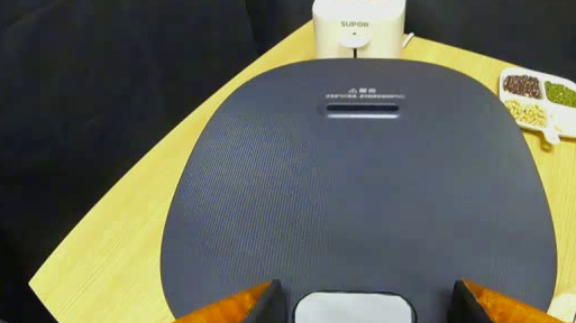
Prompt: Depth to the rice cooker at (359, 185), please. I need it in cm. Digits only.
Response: 18.4

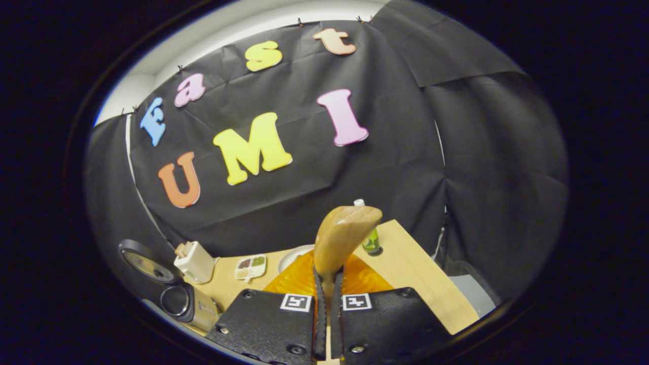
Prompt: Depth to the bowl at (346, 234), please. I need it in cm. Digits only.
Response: 8.7

